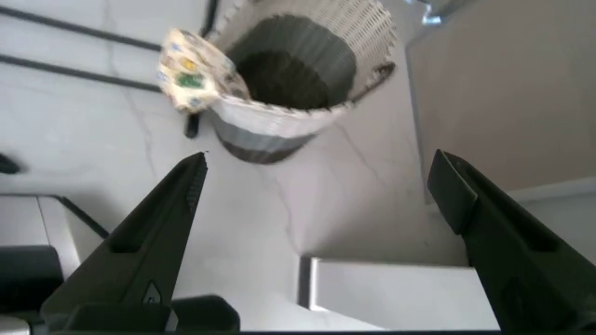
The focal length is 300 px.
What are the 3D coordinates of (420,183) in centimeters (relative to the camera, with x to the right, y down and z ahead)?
(51.9, 6.6, 125.6)

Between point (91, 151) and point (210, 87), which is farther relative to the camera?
point (91, 151)

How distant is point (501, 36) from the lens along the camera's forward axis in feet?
3.421

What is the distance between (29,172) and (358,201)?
3.210 ft

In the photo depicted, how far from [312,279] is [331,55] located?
2.207 ft

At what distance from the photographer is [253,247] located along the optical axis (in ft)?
3.061

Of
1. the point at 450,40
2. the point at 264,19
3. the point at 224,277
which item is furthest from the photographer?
the point at 450,40

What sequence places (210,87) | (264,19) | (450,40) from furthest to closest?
1. (450,40)
2. (264,19)
3. (210,87)

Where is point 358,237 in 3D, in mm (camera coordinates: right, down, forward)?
(224, 250, 1082)

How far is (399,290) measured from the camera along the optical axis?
570mm

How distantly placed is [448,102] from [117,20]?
1211mm

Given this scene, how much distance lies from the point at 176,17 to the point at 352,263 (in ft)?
3.148

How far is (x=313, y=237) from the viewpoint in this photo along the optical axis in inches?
40.02

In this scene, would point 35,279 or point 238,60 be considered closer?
point 35,279

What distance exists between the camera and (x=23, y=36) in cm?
82.3

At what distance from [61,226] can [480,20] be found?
141.5cm

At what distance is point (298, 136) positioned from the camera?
72.3cm

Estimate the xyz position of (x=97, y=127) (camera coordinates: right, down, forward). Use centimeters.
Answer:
(-55.5, -11.5, 84.1)

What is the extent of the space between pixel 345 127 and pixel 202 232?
2.122 ft

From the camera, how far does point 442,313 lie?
477 mm

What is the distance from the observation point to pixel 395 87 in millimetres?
1336

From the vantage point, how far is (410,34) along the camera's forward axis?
4.814 ft
